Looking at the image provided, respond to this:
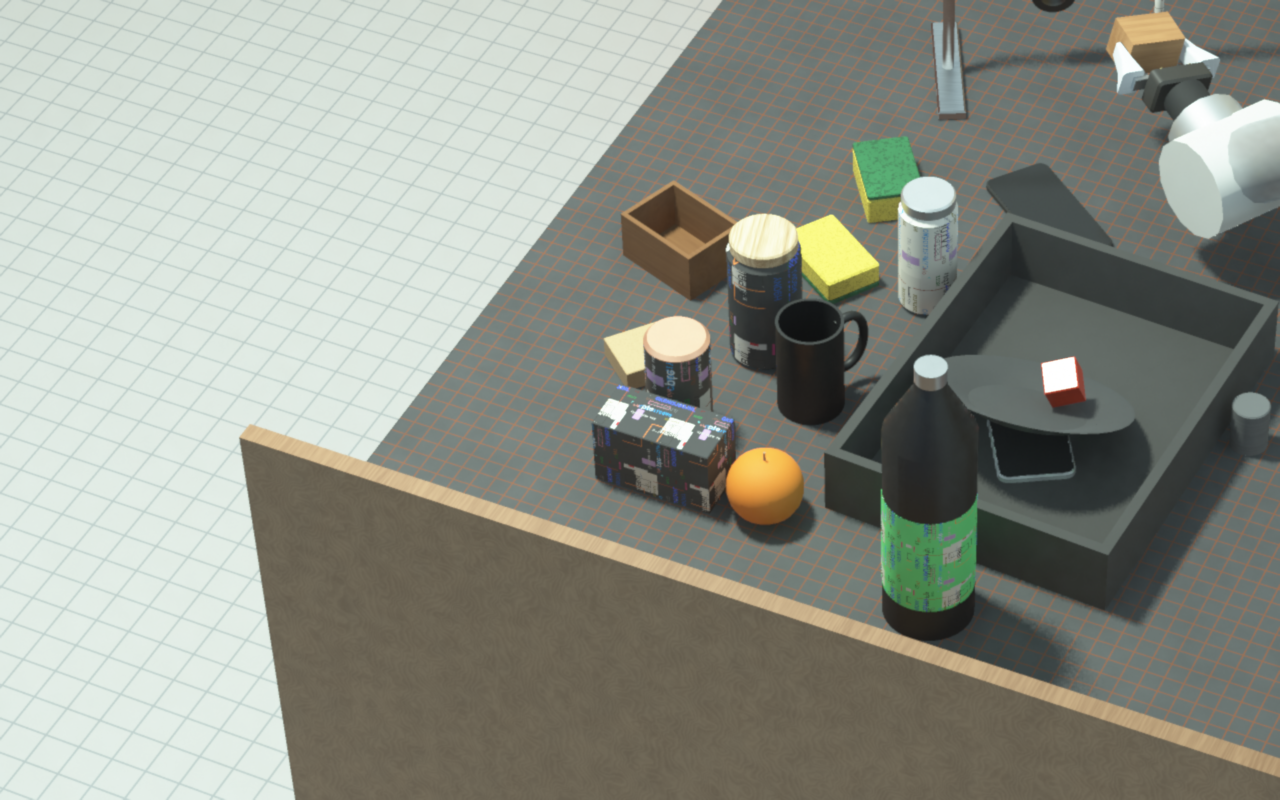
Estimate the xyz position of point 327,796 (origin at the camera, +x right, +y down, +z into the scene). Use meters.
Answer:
(-0.317, 0.402, 3.993)

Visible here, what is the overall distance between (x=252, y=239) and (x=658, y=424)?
1785 millimetres

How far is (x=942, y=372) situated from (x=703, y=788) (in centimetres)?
47.4

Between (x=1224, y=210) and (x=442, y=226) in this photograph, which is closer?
(x=1224, y=210)

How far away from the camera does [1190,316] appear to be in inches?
156.91

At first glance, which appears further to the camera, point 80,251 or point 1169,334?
point 80,251

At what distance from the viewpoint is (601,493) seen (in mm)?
3874

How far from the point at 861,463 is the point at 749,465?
0.108 m

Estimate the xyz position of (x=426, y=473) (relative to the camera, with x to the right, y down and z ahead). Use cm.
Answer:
(-21.2, 7.3, 390.5)

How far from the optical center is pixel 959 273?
4090mm

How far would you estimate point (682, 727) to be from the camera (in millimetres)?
3649

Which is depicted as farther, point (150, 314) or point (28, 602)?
point (150, 314)

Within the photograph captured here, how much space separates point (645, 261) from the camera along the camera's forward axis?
13.467ft

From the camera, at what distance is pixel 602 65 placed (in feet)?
18.901

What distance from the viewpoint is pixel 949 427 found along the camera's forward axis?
11.636 ft

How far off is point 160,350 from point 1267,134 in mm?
1934

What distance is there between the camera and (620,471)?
3.865m
